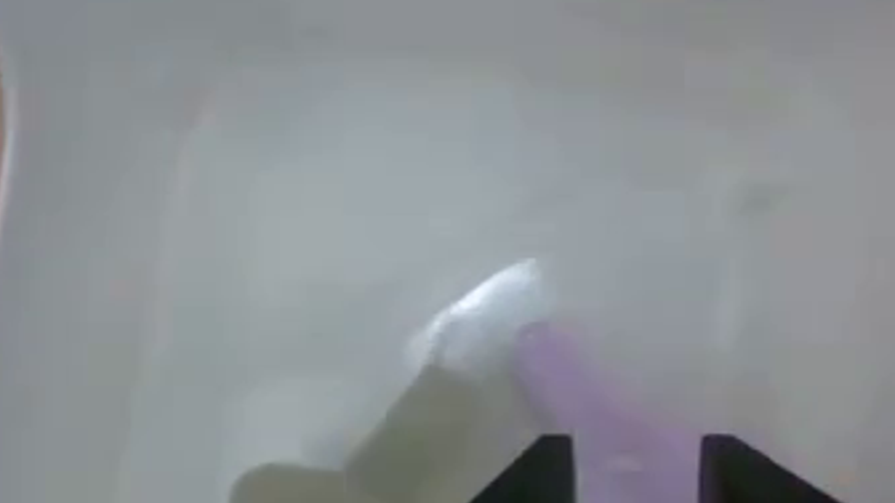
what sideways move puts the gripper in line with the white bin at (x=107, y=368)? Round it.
left: 0.10 m
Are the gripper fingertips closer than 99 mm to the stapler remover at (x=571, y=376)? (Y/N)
Y
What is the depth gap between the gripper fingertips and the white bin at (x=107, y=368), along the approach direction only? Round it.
0.06 m
